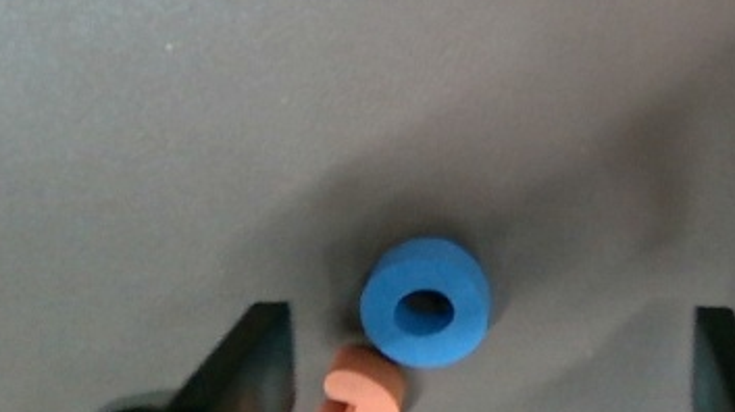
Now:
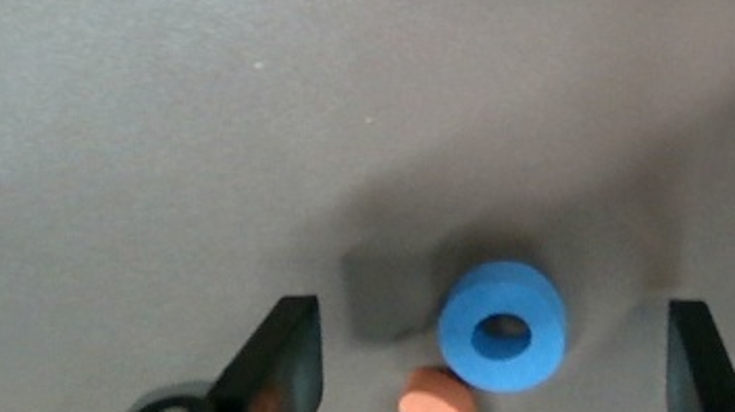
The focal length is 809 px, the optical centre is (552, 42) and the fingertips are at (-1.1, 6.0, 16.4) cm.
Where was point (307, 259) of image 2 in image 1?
[228, 240]
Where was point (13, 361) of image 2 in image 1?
out of view
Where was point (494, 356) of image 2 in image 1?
[417, 332]
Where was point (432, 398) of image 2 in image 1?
[357, 376]
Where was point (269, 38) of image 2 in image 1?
[179, 19]
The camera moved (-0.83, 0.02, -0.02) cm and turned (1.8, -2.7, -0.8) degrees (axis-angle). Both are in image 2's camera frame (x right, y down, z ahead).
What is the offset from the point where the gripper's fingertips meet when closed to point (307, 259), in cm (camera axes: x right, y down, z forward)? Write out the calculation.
Match in image 1: (228, 240)
Lens distortion: small
Without the rotation = (228, 240) rotated by (-1.8, 2.7, 0.8) degrees = (266, 259)
Shift in x = 266 - 307 = -41 px
Pixels from centre = 266 - 552 = -286 px
Depth = (focal length × move right - pixels from centre × move ahead) / shift = (809 × (-0.83) - (-286) × (-0.02)) / (-41) = (-671.47 - 5.72) / (-41) = -677.19 / (-41) = 16.5 cm
Right of the camera = (x - centre x) × depth / focal length = (307 - 552) × 16.5 / 809 = -5.0 cm
Down from the camera = (y - centre y) × depth / focal length = (259 - 42) × 16.5 / 809 = 4.4 cm
From the fingertips = (right, down, depth) - fingertips = (-5.0, 4.4, 16.5) - (-1.1, 6.0, 16.4) = (-3.9, -1.6, 0.1) cm
Between the fingers? maybe
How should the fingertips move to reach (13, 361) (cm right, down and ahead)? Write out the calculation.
Match in image 1: out of view, so can't triangulate
Depth by eye ≈ 17.0 cm
Right of the camera ≈ -11.5 cm
Down from the camera ≈ 6.8 cm
From the fingertips = (right, down, depth) - fingertips = (-11.5, 6.8, 17.0) - (-1.1, 6.0, 16.4) = (-10.4, 0.8, 0.6) cm
Between the fingers? no
